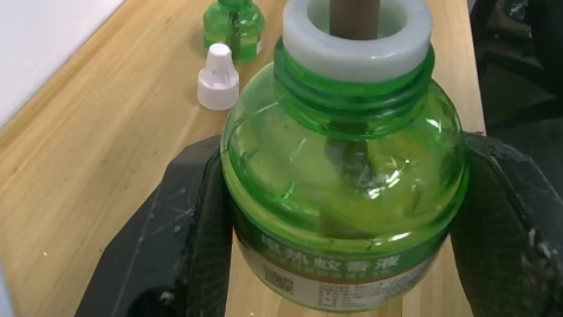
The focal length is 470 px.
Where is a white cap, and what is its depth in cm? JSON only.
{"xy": [218, 77], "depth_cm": 29.9}
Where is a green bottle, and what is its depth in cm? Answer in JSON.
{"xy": [343, 156], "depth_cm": 6.9}
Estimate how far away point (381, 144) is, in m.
0.070
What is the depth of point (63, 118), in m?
0.297
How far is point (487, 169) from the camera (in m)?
0.073
